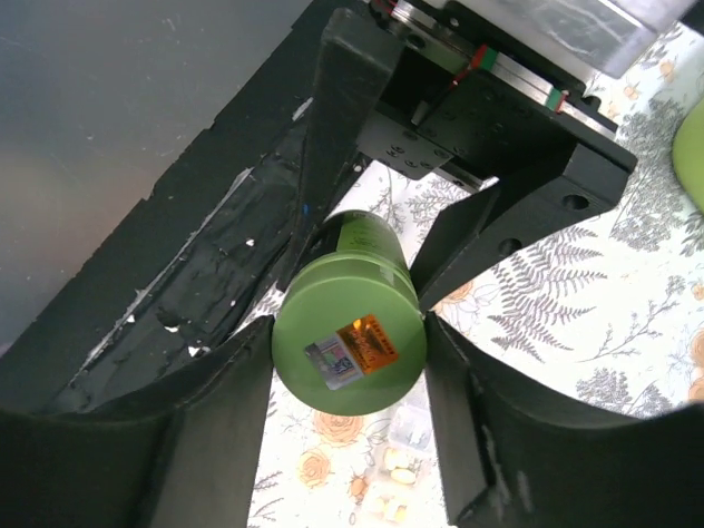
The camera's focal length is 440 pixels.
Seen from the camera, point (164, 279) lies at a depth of 36 cm.
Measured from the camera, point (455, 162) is 20 cm away.
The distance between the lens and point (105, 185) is 37 cm.
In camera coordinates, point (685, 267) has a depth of 38 cm.
